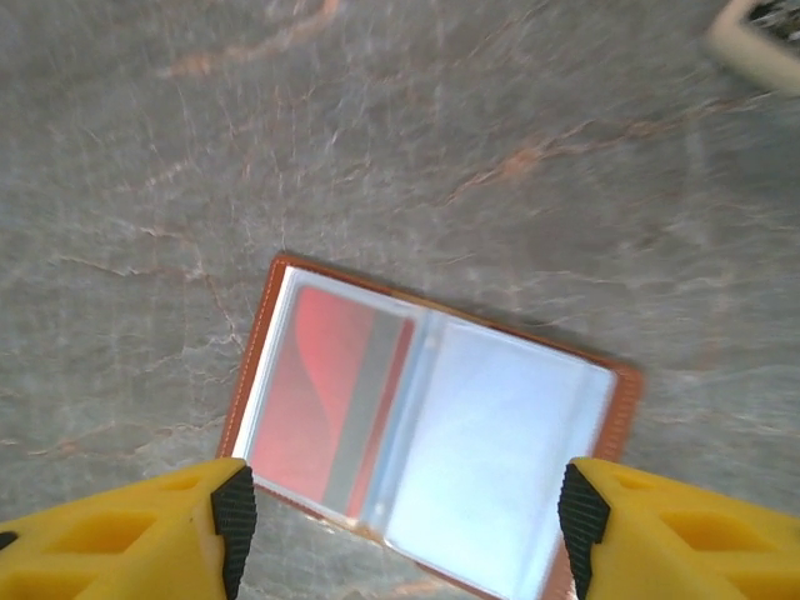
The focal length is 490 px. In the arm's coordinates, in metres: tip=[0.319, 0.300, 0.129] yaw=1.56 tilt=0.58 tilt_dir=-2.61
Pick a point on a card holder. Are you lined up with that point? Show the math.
Card holder: at (418, 424)
Spot straight below the gripper: (489, 397)
Offset right in the picture ≈ -0.028 m
Offset up in the picture ≈ -0.011 m
Picture right, in the arm's axes = (cos(yaw), sin(yaw)) = (cos(1.56), sin(1.56)) = (0.011, 1.000)
Picture up, in the arm's axes = (-sin(yaw), cos(yaw)) = (-1.000, 0.011)
Move = offset right × picture right + offset up × picture up = -0.028 × (0.011, 1.000) + (-0.011) × (-1.000, 0.011) = (0.011, -0.028) m
New position = tip + move = (0.319, 0.300) + (0.011, -0.028) = (0.330, 0.272) m
Distance to move = √(0.011² + (-0.028)²) = 0.030 m
Lined up (within 0.02 m)? 0.030 ≥ 0.02, so no
